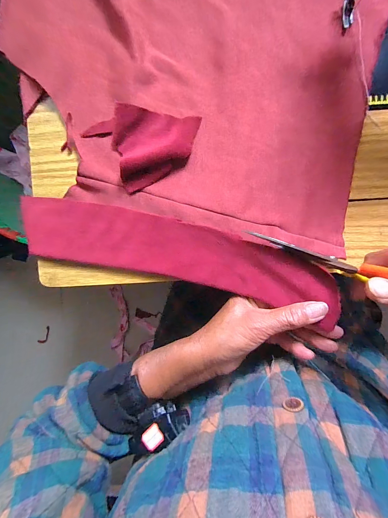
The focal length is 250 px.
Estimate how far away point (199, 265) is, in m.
0.243
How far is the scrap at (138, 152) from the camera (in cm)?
25.1
